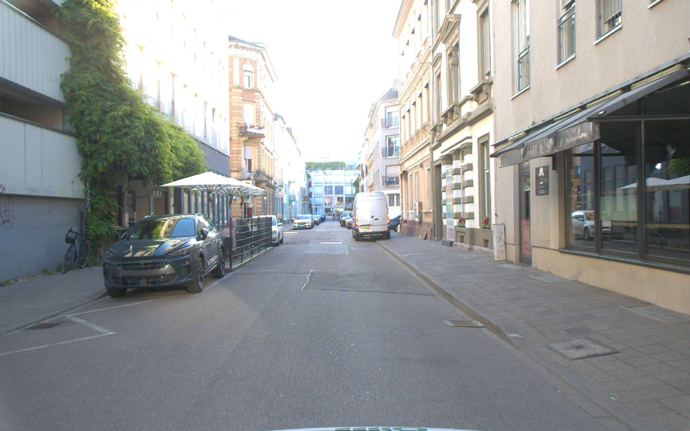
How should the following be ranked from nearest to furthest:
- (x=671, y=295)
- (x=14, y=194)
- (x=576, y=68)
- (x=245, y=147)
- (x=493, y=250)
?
(x=671, y=295) < (x=576, y=68) < (x=14, y=194) < (x=493, y=250) < (x=245, y=147)

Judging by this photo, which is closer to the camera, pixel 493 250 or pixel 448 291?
pixel 448 291

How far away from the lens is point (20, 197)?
12855mm

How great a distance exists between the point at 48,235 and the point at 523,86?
488 inches

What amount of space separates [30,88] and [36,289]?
15.2 ft

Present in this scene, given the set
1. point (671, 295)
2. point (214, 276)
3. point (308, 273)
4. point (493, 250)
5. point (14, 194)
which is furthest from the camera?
point (493, 250)

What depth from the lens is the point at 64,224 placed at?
50.4ft

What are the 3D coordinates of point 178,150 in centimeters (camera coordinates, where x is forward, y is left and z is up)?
(2025, 601, 205)

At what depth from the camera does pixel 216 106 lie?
35218 mm

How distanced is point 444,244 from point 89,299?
595 inches

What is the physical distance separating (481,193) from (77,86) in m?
12.3

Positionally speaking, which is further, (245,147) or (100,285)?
(245,147)

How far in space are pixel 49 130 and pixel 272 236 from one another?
11241 mm

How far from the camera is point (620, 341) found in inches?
268

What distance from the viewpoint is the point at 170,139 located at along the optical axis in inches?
785

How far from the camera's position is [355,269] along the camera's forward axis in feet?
55.4

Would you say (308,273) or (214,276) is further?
(308,273)

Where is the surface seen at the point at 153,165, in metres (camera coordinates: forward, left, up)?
(17.45, 5.93, 1.34)

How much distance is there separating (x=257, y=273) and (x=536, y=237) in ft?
24.1

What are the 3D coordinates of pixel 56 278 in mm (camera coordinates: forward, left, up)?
(14246, 7224, -1548)

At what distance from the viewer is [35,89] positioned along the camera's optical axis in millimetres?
13859

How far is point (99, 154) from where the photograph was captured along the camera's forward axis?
16.0 metres

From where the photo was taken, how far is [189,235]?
13.6 m
